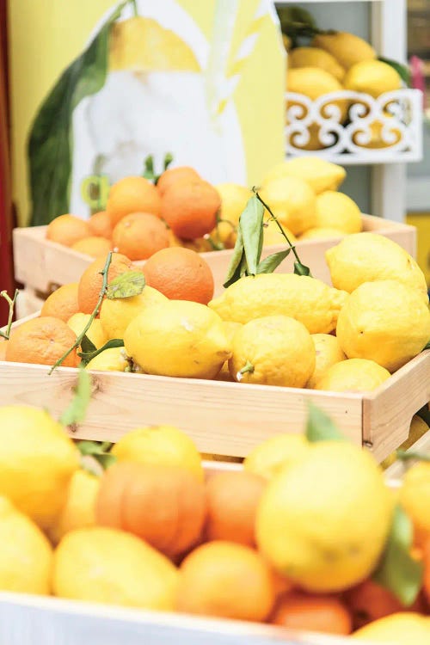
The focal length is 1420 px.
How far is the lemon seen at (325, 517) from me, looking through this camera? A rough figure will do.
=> Approximately 0.80 meters.
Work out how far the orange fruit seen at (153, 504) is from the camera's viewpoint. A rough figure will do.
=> 0.86 meters.
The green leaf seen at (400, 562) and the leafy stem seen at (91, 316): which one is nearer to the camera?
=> It looks like the green leaf is nearer.
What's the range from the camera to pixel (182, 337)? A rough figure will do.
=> Close to 1.19 meters.
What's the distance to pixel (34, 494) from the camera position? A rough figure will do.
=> Close to 0.90 meters.
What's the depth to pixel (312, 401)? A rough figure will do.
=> Estimated at 1.16 meters.
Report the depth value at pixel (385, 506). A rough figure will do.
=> Roughly 0.82 meters from the viewpoint.
